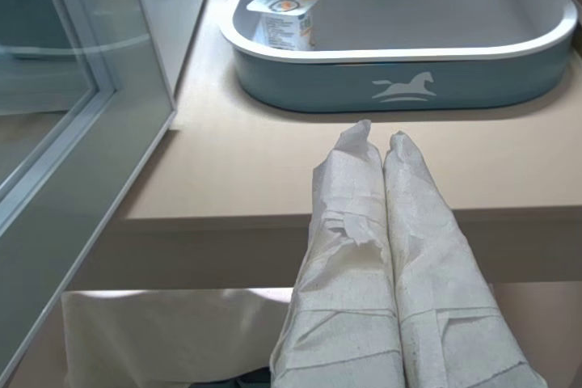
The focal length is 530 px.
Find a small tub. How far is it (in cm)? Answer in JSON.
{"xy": [446, 13], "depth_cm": 63.8}
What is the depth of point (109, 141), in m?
0.395
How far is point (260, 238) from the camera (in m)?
0.420
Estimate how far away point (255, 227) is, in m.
0.410
